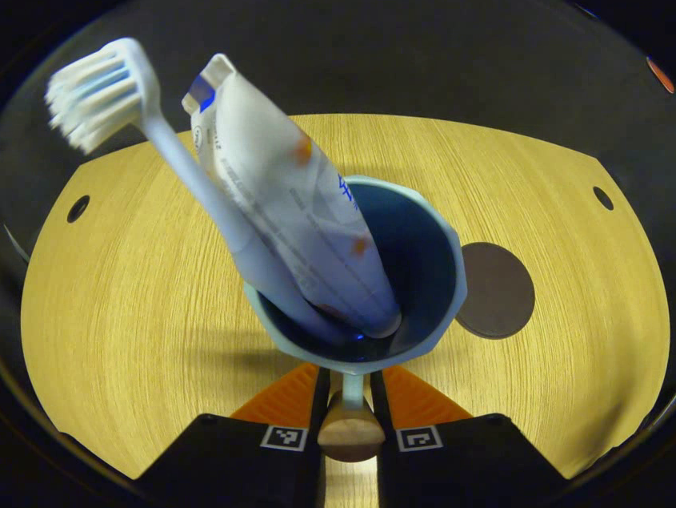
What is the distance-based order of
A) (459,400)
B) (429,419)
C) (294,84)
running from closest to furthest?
(429,419), (459,400), (294,84)

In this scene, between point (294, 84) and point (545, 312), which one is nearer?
point (545, 312)

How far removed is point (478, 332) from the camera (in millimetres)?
180

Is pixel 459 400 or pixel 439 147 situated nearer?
pixel 459 400

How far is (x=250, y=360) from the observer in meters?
0.177

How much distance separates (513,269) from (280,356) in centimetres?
22.7

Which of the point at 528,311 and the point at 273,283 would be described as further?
the point at 528,311

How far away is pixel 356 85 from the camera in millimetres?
262

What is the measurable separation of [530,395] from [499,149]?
1.184 feet

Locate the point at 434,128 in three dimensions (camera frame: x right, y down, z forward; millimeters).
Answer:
(138, -203, 307)

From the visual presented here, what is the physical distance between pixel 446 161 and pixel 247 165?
0.284m

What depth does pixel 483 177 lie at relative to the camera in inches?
10.42

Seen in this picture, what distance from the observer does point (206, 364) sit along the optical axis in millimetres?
173

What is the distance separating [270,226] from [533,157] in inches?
17.00

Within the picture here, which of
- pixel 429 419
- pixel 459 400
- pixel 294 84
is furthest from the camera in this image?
pixel 294 84

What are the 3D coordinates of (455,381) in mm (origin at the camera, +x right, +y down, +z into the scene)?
(92, 115, 164)

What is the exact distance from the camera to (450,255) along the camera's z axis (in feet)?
0.309

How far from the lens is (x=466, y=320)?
18.6 centimetres

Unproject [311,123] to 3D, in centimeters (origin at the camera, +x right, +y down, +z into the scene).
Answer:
(-3.7, -20.1, 30.7)

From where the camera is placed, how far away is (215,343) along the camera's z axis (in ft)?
0.598

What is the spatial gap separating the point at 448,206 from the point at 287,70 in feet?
0.874

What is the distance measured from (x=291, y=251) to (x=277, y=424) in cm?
7.4

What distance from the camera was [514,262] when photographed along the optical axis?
0.209 meters
